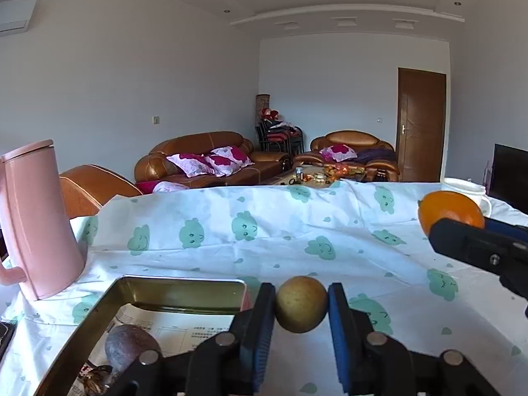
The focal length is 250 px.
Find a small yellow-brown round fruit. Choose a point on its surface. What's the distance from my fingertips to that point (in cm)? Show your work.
Where the fingertips would meet: at (300, 293), depth ≈ 13.1 cm
Small yellow-brown round fruit: at (301, 303), depth ≈ 10.6 cm
Ahead = object depth - fingertip depth = 10.6 - 13.1 = -2.5 cm
Right of the fingertips ≈ 0.0 cm
Down from the fingertips ≈ -0.2 cm
Total distance = √(ahead² + right² + down²) = √((-2.5)² + 0.0² + (-0.2)²) = 2.5 cm
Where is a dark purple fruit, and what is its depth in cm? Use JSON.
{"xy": [129, 348], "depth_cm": 14.1}
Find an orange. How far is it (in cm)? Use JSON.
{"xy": [450, 206], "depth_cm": 11.9}
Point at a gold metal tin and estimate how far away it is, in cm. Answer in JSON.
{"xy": [100, 308], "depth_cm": 17.7}
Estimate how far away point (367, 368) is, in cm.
6.9
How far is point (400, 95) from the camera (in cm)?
374.3
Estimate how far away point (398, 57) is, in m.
3.490
